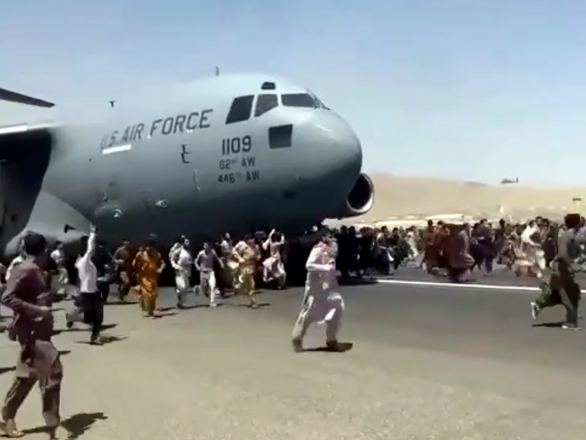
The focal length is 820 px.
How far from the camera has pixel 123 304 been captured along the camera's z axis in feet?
50.9

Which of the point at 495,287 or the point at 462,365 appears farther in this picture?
the point at 495,287

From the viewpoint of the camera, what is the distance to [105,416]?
6.40 meters

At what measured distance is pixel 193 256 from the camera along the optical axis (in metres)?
18.3

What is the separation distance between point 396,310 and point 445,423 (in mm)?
6887

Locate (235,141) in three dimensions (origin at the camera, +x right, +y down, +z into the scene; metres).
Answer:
(-1.09, -1.47, 15.47)

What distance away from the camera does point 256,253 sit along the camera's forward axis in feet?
49.7

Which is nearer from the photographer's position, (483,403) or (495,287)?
(483,403)

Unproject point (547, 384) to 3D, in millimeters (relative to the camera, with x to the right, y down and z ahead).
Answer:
(2195, 1417, 7046)

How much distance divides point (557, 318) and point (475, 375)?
4552mm

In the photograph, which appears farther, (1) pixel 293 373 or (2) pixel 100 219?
(2) pixel 100 219

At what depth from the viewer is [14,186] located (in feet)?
70.8

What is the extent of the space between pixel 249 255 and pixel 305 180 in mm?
1690

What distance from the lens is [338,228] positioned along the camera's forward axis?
2536 cm

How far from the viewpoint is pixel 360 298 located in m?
14.8

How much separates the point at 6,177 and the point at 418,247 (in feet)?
53.4

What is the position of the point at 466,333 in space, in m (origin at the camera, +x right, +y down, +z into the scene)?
(2.15, 1.40, 10.12)

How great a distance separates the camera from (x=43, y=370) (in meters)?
5.93

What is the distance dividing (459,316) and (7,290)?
7.44 meters

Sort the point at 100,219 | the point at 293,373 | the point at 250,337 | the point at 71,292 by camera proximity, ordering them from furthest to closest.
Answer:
the point at 100,219, the point at 71,292, the point at 250,337, the point at 293,373

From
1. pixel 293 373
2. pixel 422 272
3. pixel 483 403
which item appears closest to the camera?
pixel 483 403

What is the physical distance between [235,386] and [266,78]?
982 cm

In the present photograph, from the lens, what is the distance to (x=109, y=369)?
8.42 metres
